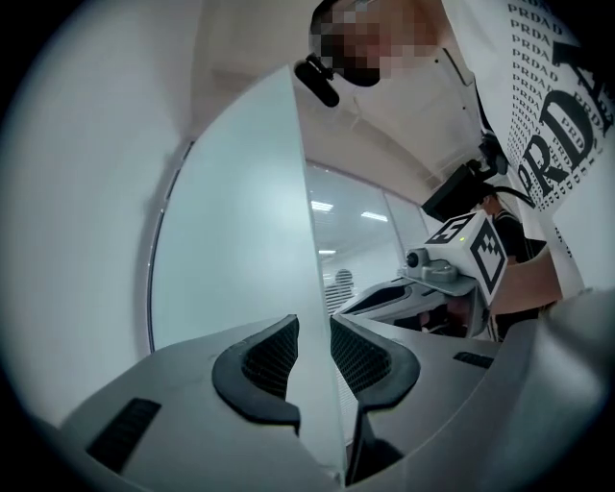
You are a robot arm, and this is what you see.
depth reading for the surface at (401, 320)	10.3 cm
